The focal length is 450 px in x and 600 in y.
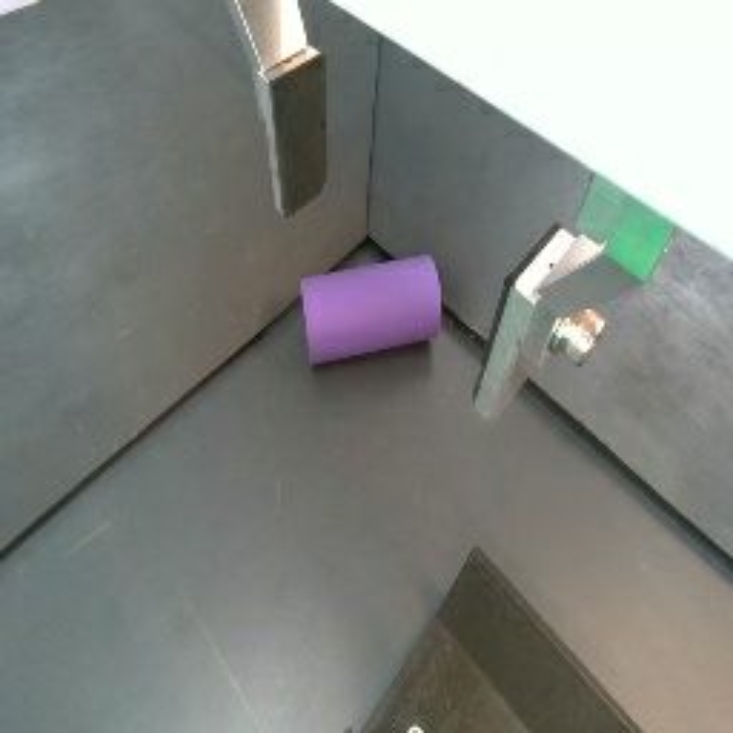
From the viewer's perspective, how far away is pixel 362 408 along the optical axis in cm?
33.5

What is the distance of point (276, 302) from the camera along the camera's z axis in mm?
364

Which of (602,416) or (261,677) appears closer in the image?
(261,677)

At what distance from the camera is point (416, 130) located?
0.385 metres

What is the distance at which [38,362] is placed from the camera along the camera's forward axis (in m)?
0.283

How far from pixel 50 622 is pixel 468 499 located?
0.265m

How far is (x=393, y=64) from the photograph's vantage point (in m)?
0.397

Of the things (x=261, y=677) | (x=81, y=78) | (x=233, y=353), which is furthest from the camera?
(x=233, y=353)

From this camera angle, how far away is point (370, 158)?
408mm

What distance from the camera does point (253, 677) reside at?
0.827 ft

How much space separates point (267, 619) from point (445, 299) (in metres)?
0.224

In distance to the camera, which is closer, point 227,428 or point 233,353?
point 227,428

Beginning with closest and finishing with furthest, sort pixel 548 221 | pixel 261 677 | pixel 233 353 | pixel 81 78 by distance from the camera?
pixel 261 677, pixel 81 78, pixel 548 221, pixel 233 353

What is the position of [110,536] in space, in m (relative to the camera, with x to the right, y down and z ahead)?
(-0.161, 0.081, 0.289)

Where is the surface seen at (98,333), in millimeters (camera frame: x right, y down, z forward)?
(-174, -18, 299)

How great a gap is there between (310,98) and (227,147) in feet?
0.729

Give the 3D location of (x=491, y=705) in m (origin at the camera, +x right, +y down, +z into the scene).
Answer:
(0.072, 0.136, 0.240)

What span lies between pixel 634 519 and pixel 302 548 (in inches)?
8.66

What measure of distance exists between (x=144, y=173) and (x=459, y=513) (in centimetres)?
27.7

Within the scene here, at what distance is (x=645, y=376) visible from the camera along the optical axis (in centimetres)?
29.8

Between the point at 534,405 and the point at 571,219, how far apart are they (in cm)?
10.5

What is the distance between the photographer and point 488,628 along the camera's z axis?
24.5 cm

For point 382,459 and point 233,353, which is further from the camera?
point 233,353
